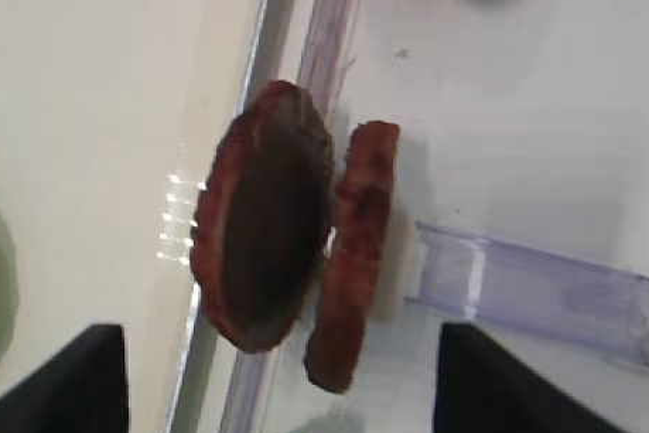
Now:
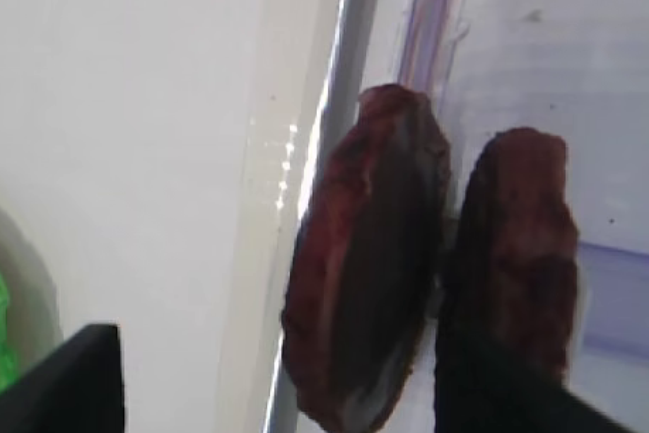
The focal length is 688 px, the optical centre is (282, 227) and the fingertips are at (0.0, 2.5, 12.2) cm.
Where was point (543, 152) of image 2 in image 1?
[381, 131]
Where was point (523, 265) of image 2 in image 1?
[354, 191]
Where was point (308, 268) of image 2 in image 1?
[210, 193]
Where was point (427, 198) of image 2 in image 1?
[313, 176]
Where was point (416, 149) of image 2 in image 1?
[301, 131]
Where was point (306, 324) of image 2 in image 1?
[205, 232]
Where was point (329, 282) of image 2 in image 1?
[223, 200]
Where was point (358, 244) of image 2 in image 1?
[248, 179]
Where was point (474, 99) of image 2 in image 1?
[357, 112]
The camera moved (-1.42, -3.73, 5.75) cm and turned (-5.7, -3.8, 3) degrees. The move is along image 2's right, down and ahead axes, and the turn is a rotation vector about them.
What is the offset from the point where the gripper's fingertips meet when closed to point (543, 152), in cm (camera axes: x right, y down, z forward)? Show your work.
Same point in image 1: (381, 131)
Lens distortion: small
With the camera's turn undone = (381, 131) rotated by (5.7, 3.8, -3) degrees = (423, 52)
Disparity in x = 423 - 543 = -120 px
Pixels from centre = 423 - 282 = 141 px
Depth = (focal length · move right - pixels from centre · move ahead) / disparity = (688 · (-1.42) - 141 · 5.75) / (-120) = (-976.96 - 810.75) / (-120) = -1787.71 / (-120) = 14.9 cm
Right of the camera = (x - centre x) · depth / focal length = (543 - 282) · 14.9 / 688 = 5.7 cm
Down from the camera = (y - centre y) · depth / focal length = (152 - 227) · 14.9 / 688 = -1.6 cm
From the fingertips = (right, down, depth) - fingertips = (5.7, -1.6, 14.9) - (0.0, 2.5, 12.2) = (5.7, -4.1, 2.7) cm
Between the fingers? no
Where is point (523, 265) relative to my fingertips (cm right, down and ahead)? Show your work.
Same point in image 1: (354, 191)
Lens distortion: small
With the camera's turn undone = (354, 191) rotated by (5.7, 3.8, -3) degrees = (398, 116)
Disparity in y = 116 - 265 = -149 px
Pixels from centre = 116 - 227 = -111 px
Depth = (focal length · move down - pixels from centre · move ahead) / disparity = (688 · (-3.73) - (-111) · 5.75) / (-149) = (-2566.24 - (-638.25)) / (-149) = -1927.99 / (-149) = 12.9 cm
Right of the camera = (x - centre x) · depth / focal length = (523 - 282) · 12.9 / 688 = 4.5 cm
Down from the camera = (y - centre y) · depth / focal length = (265 - 227) · 12.9 / 688 = 0.7 cm
From the fingertips = (right, down, depth) - fingertips = (4.5, 0.7, 12.9) - (0.0, 2.5, 12.2) = (4.5, -1.8, 0.7) cm
Between the fingers? maybe
